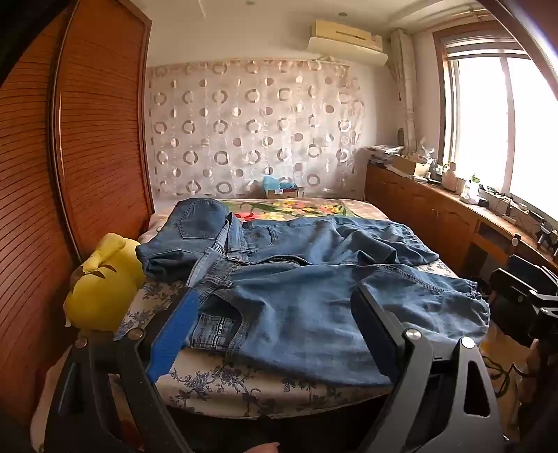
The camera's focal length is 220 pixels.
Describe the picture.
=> A gripper with black and blue fingers faces a bed with denim clothing spread over it, in a room with a patterned curtain, wooden cabinets and a bright window.
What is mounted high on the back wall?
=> It's an air conditioner.
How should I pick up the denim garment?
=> Pinch an edge and lift gently.
How much more distant than the spot at pixel (445,320) is the spot at pixel (344,212)? Report lengths in meters.
=> It's 1.131 m deeper.
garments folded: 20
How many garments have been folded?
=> 20 garments
What is the depth value of the floral-print cover at (223,386)? Report lengths in meters.
=> 0.190 m or so.
